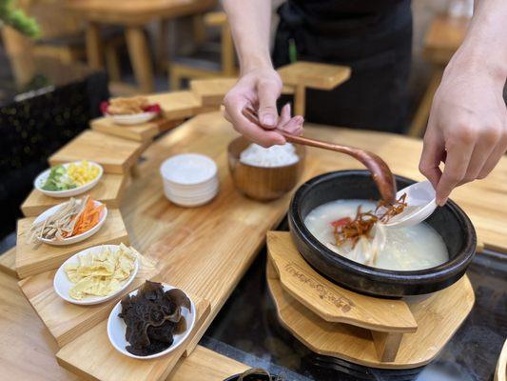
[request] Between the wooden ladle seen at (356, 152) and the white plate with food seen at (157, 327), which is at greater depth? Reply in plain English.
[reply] The wooden ladle lies farther out.
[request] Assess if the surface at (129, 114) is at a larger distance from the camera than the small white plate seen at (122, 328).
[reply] yes
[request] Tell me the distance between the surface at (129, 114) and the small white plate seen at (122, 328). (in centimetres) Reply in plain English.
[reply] approx 42.2cm
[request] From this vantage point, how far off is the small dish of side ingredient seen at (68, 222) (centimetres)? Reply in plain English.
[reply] The camera is 77.1cm from the small dish of side ingredient seen at (68, 222).
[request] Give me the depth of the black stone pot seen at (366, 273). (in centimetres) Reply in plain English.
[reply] It's 65.0cm away.
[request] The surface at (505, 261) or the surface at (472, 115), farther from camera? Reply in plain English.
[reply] The farther one is the surface at (505, 261).
